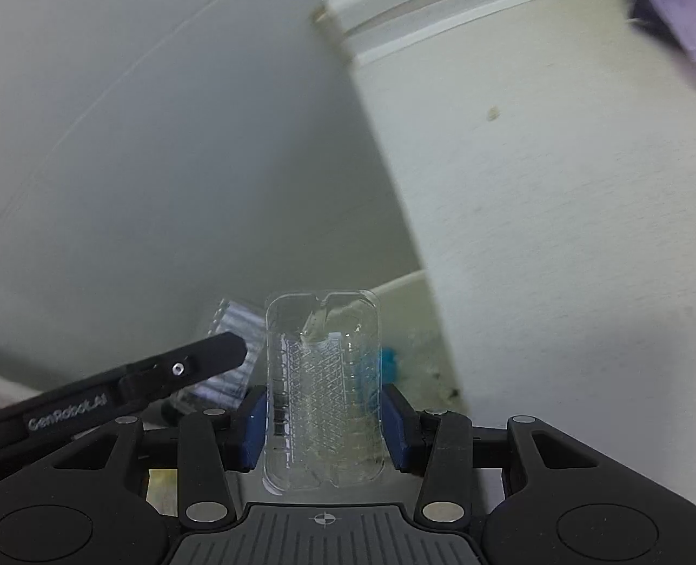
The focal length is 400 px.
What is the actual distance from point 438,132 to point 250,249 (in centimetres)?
32.8

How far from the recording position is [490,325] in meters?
0.169

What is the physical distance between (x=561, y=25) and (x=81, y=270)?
1.940 ft

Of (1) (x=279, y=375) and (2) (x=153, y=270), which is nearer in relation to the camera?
(1) (x=279, y=375)

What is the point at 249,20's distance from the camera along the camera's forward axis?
26.4cm

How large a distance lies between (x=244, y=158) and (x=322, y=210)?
0.117m

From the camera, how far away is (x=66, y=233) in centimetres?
39.9

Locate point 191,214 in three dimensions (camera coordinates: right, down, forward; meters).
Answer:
(-0.175, -0.078, 0.428)

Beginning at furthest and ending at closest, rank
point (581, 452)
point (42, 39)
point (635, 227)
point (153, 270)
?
point (153, 270), point (42, 39), point (635, 227), point (581, 452)

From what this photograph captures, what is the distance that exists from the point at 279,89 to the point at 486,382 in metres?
0.292

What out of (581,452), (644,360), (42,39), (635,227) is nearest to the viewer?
(581,452)

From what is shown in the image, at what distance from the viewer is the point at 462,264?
187 mm

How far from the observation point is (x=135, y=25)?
23.8 centimetres

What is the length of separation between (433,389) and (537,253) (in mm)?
461

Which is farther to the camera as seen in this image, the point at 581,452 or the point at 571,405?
the point at 571,405

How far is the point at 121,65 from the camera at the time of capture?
26.3 centimetres

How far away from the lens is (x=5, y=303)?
47.4 centimetres

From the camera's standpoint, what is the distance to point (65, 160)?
320 millimetres

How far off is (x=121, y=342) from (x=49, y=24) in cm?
56.0

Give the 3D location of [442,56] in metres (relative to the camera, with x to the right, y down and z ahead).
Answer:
(0.070, -0.165, 0.258)

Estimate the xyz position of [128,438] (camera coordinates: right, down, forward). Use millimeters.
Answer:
(-47, 33, 73)

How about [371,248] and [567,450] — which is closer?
[567,450]

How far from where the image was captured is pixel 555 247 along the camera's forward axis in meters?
0.169
